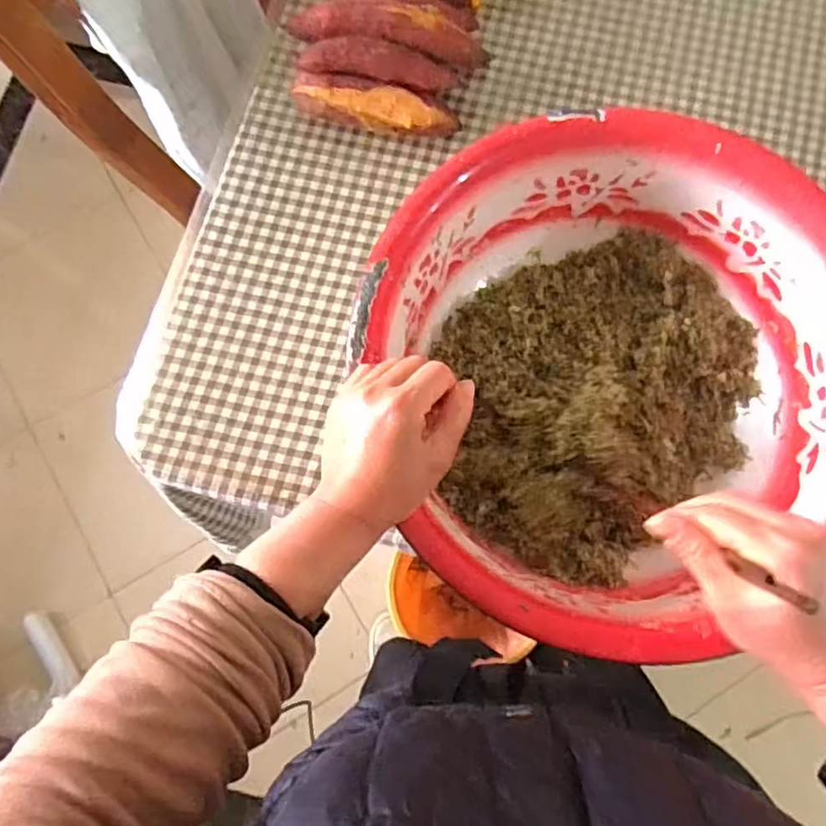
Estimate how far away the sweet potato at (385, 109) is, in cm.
59.7
